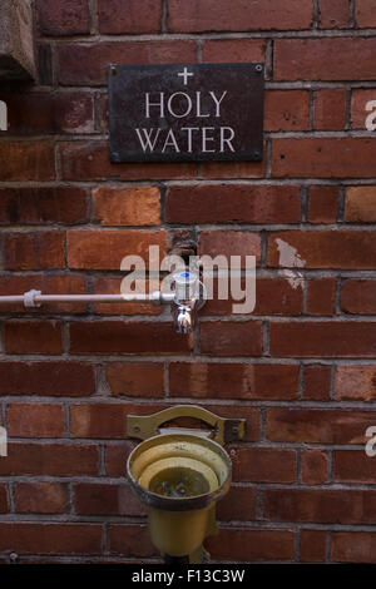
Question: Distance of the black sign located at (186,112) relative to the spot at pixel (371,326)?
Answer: 47.0 cm

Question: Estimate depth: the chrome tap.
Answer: 101.1 cm

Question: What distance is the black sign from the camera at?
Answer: 105.8 cm

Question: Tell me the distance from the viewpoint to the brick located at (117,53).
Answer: 104.8 cm

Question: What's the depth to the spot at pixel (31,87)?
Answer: 105.9 cm

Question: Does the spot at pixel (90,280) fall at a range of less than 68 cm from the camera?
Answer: No

